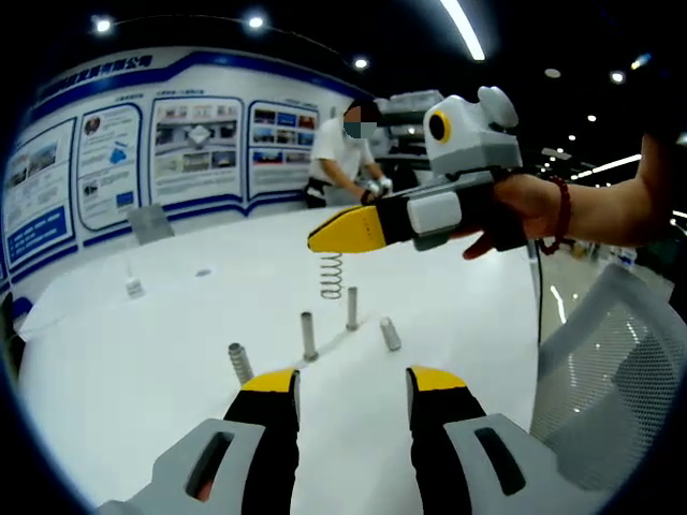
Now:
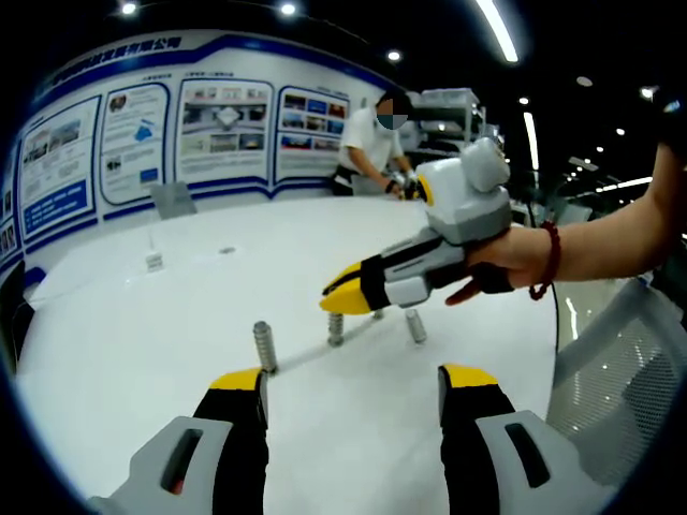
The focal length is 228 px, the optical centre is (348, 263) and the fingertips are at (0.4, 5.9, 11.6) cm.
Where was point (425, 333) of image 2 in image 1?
[399, 341]
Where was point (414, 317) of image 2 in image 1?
[388, 325]
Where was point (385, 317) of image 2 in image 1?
[359, 328]
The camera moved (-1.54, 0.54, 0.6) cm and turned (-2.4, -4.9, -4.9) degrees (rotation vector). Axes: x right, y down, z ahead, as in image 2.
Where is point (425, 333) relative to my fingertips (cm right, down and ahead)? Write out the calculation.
Match in image 1: (399, 341)
Lens distortion: too large to triangulate
Estimated depth: about 24.8 cm
Right of the camera: about 9.0 cm
Down from the camera: about 8.3 cm
Offset = (right, down, depth) - fingertips = (9.0, 8.3, 24.8) - (0.4, 5.9, 11.6) = (8.6, 2.4, 13.2) cm
Between the fingers? no
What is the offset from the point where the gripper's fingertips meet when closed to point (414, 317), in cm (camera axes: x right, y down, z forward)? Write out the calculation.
Match in image 1: (388, 325)
Lens distortion: too large to triangulate
Estimated depth: about 27.3 cm
Right of the camera: about 8.4 cm
Down from the camera: about 6.8 cm
Offset = (right, down, depth) - fingertips = (8.4, 6.8, 27.3) - (0.4, 5.9, 11.6) = (8.0, 0.9, 15.7) cm
Between the fingers? no
